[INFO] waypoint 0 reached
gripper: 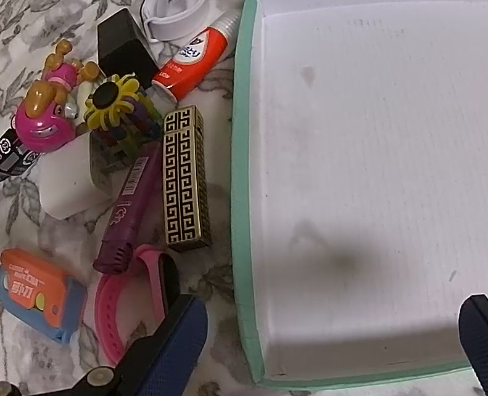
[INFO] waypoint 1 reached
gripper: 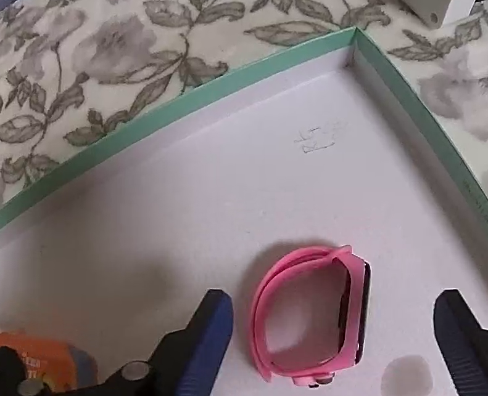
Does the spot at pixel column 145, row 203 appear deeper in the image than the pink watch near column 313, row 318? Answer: Yes
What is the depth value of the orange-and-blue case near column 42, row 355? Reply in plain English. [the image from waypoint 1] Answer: It's about 6.5 inches away.
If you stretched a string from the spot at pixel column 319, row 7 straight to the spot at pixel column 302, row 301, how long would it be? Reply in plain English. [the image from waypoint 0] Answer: I get 7.4 inches.
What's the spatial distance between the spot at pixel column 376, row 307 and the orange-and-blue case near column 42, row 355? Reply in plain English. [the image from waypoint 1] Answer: About 6.7 inches.
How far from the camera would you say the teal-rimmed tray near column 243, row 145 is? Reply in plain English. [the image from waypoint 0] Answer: 7.3 inches or so.
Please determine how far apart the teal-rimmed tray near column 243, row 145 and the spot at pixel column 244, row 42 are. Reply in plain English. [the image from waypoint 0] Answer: Just about 2.6 inches.
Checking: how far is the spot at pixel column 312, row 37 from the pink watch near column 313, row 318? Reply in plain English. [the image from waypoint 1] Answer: roughly 6.7 inches
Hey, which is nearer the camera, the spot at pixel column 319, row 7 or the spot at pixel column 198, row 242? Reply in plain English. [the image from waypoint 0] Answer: The spot at pixel column 198, row 242, it seems.
